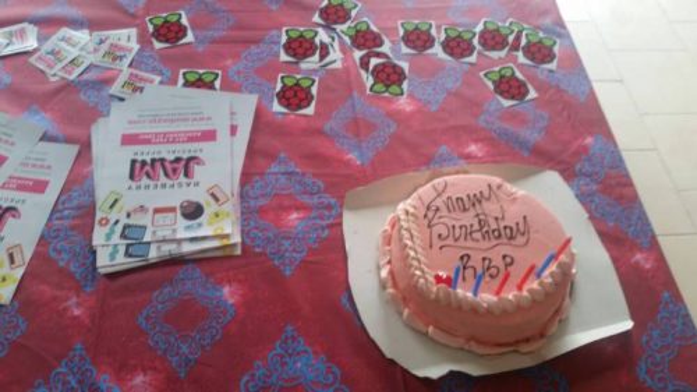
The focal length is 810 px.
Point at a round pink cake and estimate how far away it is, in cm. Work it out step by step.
Position in the image: (477, 250)
Edges: (388, 221), (568, 310)
Size in pixels = sqrt((568 - 388)^2 + (310 - 221)^2) = 201 px
Physical size: about 19.4 cm
Distance from the camera = focal length * physical size / size in pixels = 810 * 19.4 / 201 = 78.2 cm
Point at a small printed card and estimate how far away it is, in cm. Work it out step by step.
Position in the image: (509, 85)
Edges: (483, 71), (534, 98)
Size in pixels = sqrt((534 - 483)^2 + (98 - 71)^2) = 58 px
Physical size: about 7.2 cm
Distance from the camera = focal length * physical size / size in pixels = 810 * 7.2 / 58 = 100.6 cm
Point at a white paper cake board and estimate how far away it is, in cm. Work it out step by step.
Position in the image: (438, 357)
Edges: (349, 262), (622, 293)
Size in pixels = sqrt((622 - 349)^2 + (293 - 262)^2) = 275 px
Physical size: about 27.8 cm
Distance from the camera = focal length * physical size / size in pixels = 810 * 27.8 / 275 = 81.9 cm
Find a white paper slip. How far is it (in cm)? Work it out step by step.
Position in the image: (165, 172)
Edges: (126, 243), (208, 98)
Size in pixels = sqrt((208 - 126)^2 + (243 - 98)^2) = 167 px
Physical size: about 18.5 cm
Distance from the camera = focal length * physical size / size in pixels = 810 * 18.5 / 167 = 89.7 cm
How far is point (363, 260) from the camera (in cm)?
84.0
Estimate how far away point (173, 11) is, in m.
1.064
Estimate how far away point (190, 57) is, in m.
1.015
